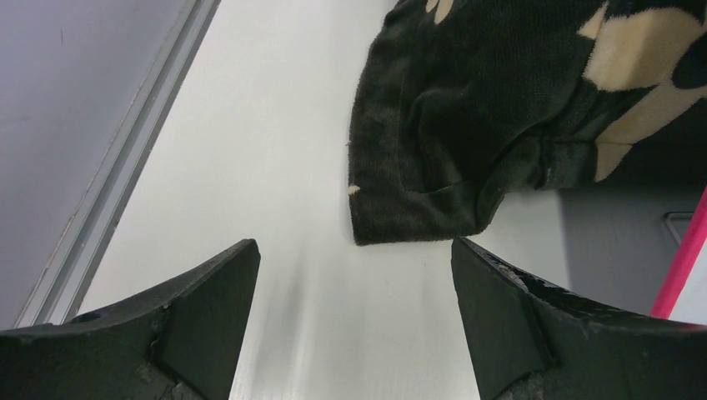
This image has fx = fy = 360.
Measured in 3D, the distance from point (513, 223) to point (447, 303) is 8.6 cm.
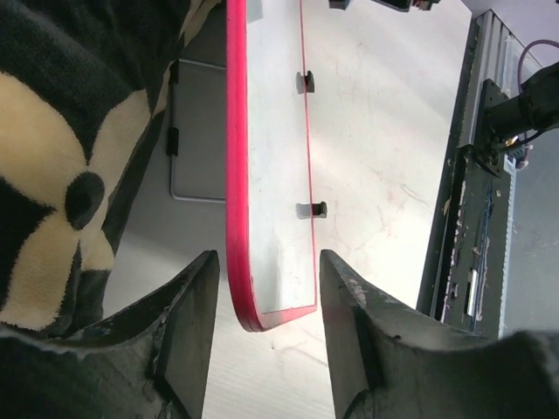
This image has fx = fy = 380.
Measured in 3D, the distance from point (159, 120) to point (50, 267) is 18.1 cm.
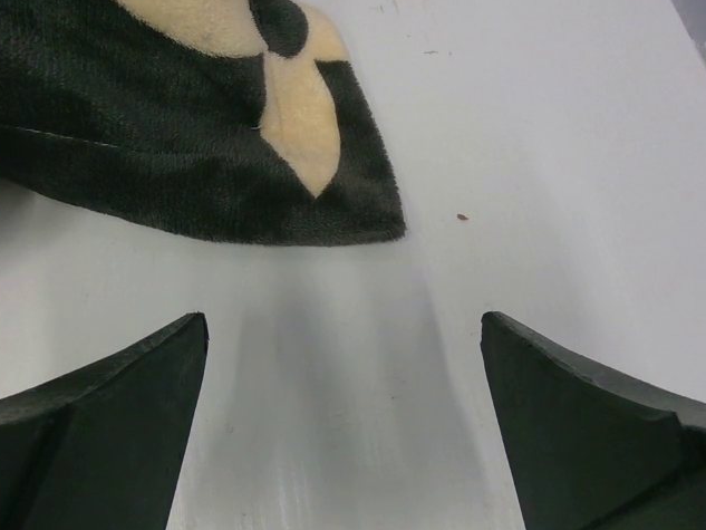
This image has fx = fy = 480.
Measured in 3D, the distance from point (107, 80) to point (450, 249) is 14.6 cm.
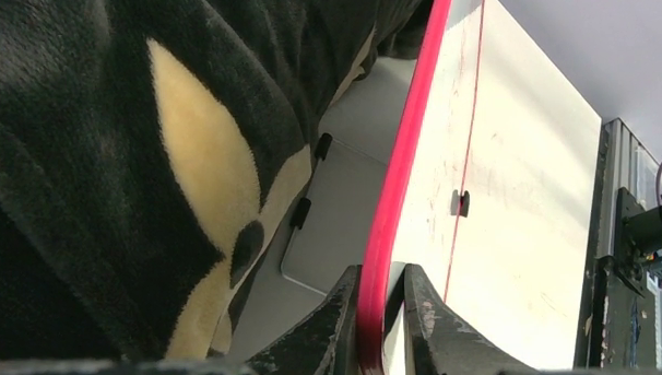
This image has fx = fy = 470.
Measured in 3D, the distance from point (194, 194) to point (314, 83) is 13.1 cm.
